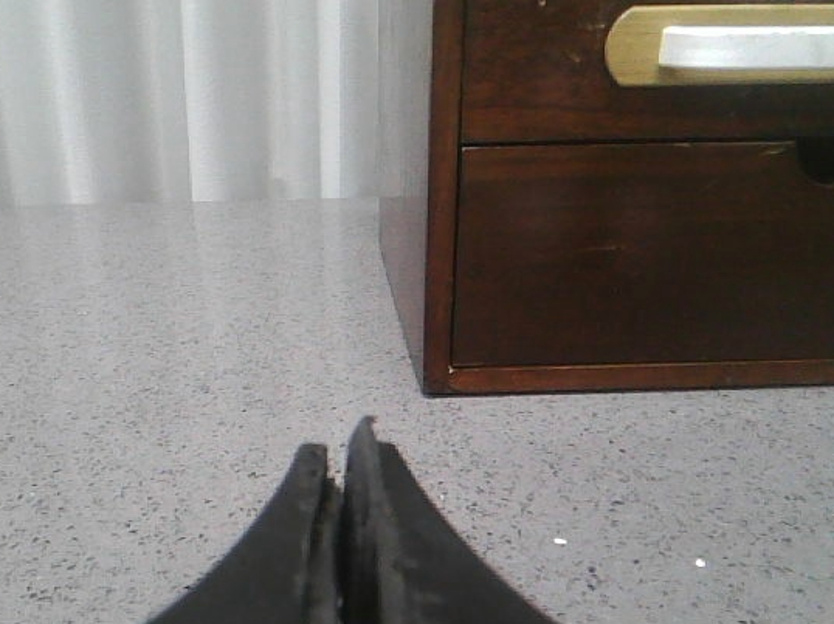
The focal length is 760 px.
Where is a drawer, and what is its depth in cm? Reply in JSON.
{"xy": [650, 251], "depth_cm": 32.9}
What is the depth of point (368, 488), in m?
0.097
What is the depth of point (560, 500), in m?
0.278
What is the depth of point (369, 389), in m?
0.363
